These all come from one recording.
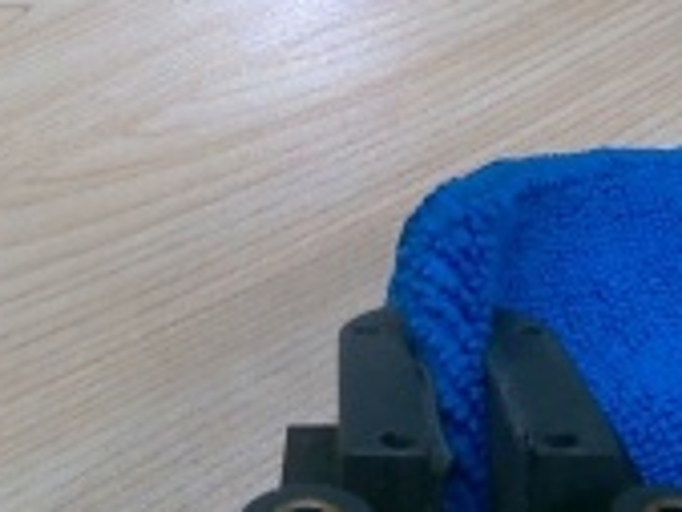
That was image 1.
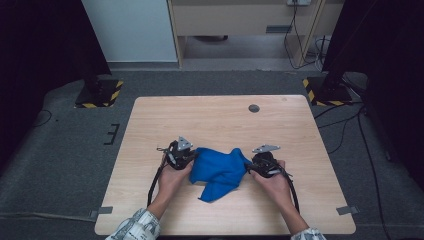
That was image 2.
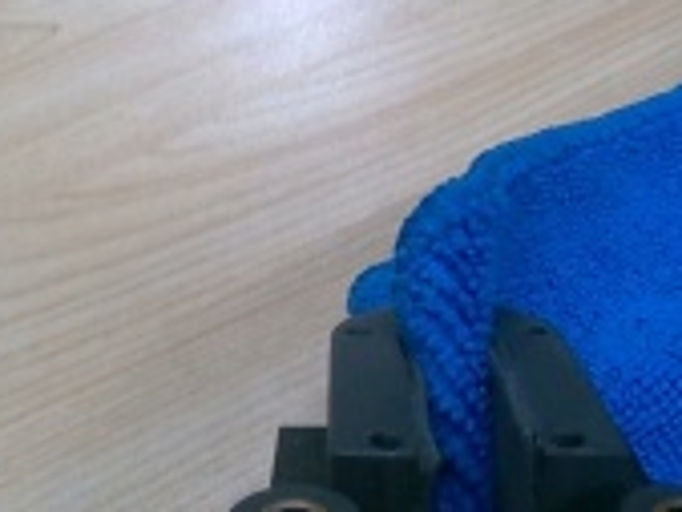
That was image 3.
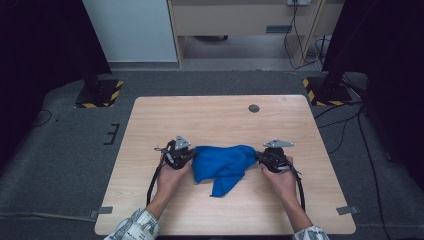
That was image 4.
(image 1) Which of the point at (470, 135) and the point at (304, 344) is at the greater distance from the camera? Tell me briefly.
That would be the point at (470, 135).
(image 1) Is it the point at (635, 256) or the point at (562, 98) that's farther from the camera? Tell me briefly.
The farther one is the point at (562, 98).
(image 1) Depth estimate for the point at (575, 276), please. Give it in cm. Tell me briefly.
That's 14.1cm.
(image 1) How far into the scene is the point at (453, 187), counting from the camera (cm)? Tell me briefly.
Estimated at 12.5cm.
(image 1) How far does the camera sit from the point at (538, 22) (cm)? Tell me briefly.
Looks like 20.5cm.
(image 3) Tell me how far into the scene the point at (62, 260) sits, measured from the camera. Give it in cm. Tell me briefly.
Close to 17.2cm.
